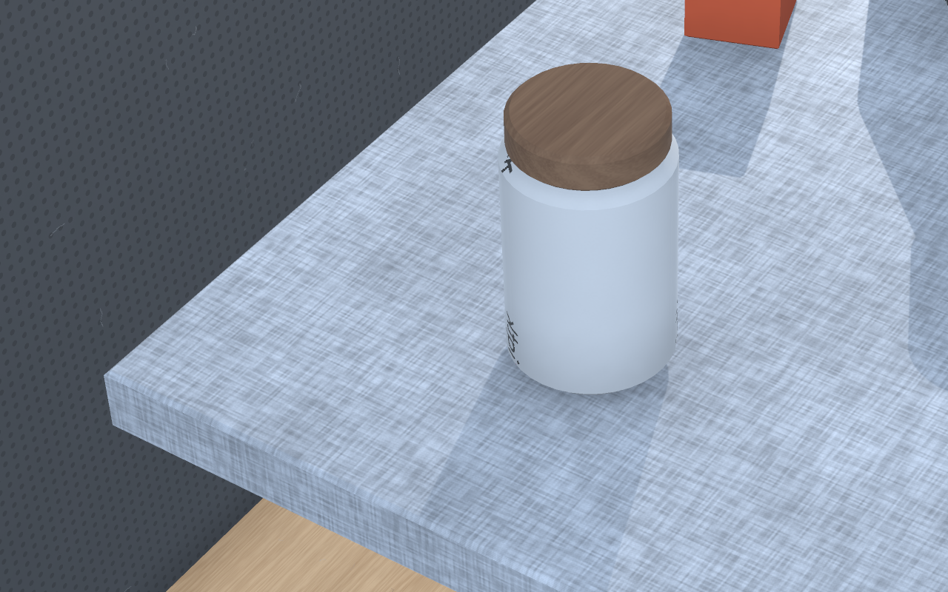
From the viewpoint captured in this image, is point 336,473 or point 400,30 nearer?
point 336,473

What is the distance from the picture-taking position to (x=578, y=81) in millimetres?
937

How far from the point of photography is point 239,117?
166.2 centimetres

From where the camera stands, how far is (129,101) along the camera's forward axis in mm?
1560

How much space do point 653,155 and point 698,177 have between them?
164 millimetres

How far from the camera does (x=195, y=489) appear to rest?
5.822 ft

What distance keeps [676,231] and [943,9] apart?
0.875ft

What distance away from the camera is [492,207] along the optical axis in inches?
41.92

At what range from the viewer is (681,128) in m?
1.100

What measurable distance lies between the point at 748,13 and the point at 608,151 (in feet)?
0.812

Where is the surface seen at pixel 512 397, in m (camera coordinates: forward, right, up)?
(0.978, 0.014, -0.038)

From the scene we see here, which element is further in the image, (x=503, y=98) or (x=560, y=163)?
(x=503, y=98)

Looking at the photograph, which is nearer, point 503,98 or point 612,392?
point 612,392

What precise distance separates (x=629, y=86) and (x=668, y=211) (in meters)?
0.046

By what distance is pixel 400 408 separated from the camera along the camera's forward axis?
38.45 inches

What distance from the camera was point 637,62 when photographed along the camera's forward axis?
1.137m

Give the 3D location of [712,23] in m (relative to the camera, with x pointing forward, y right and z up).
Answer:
(1.140, 0.103, 0.118)
